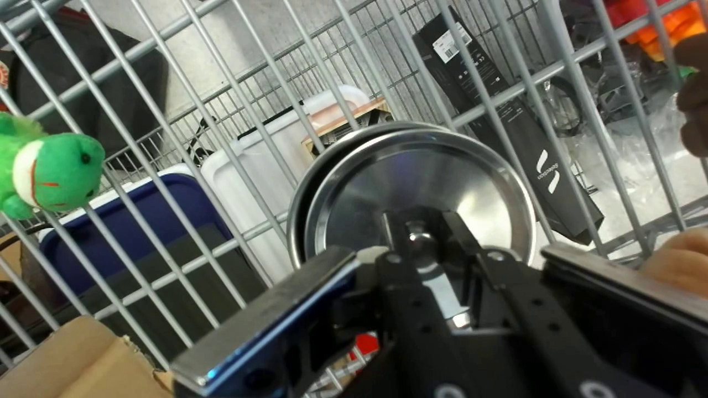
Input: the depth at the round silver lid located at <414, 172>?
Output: The round silver lid located at <414, 172> sits about 17.7 cm away.
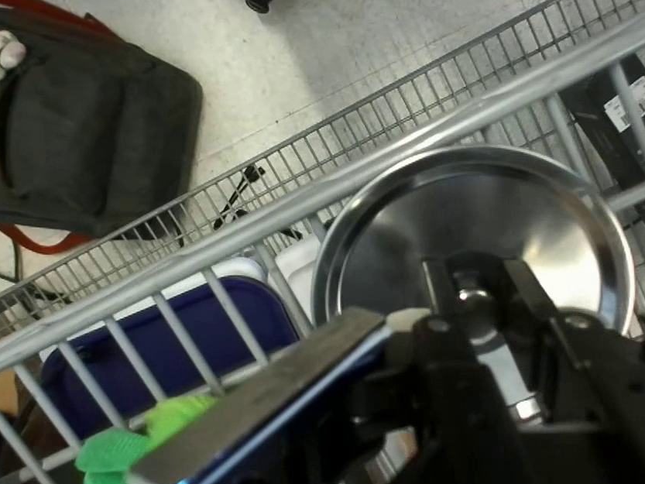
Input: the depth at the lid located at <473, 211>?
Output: The lid located at <473, 211> sits about 16.8 cm away.
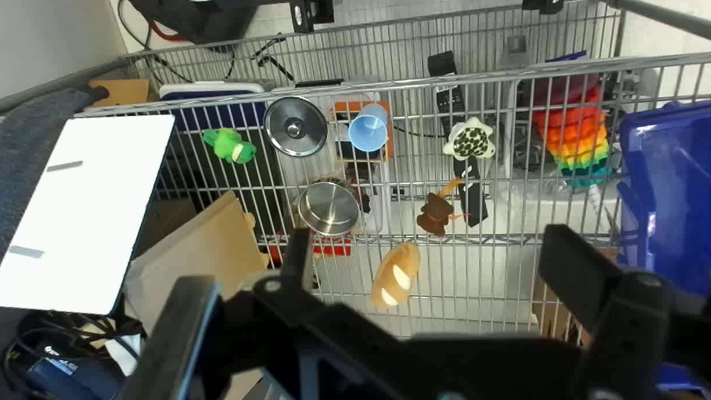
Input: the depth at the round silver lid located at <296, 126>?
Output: The round silver lid located at <296, 126> sits about 59.3 cm away.
